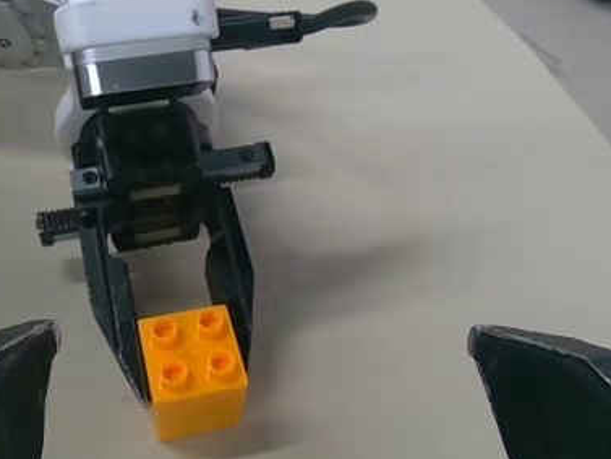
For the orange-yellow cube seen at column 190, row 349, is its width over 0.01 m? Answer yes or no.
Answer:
yes
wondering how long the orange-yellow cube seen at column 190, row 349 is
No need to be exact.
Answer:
I'd guess 4 cm.
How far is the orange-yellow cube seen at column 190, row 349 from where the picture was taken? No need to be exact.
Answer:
The depth is 20 cm.
